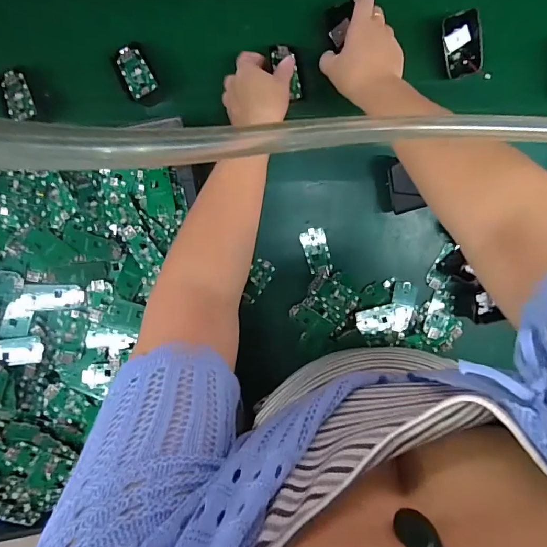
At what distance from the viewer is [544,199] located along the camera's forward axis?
25.9 centimetres

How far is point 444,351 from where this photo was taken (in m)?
0.562

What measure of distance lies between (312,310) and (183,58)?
0.613 meters

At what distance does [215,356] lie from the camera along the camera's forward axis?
276mm

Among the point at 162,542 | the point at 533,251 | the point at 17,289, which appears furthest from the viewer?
the point at 17,289

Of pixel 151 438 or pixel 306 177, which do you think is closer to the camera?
pixel 151 438

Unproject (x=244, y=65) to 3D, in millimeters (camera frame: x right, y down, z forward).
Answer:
(-31, -220, 421)

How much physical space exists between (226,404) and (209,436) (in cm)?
3.1

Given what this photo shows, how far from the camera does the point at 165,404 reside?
236 mm

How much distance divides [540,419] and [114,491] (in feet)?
0.663

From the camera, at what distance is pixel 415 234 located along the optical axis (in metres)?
0.537

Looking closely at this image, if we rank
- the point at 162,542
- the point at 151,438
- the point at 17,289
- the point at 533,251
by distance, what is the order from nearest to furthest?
1. the point at 162,542
2. the point at 151,438
3. the point at 533,251
4. the point at 17,289

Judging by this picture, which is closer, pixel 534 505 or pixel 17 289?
pixel 534 505

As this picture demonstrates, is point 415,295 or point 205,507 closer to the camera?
point 205,507

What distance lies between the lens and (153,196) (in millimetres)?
473

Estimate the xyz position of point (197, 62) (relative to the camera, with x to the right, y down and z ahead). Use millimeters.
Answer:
(-162, -451, 849)

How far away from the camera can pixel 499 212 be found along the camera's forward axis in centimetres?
27.4

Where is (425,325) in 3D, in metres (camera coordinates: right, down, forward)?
(0.204, 0.069, 0.556)

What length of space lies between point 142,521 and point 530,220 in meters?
0.273

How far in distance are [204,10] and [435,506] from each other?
0.915 meters

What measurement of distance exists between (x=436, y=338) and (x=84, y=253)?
466 mm

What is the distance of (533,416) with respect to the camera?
0.192 metres

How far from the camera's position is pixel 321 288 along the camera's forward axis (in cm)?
53.7
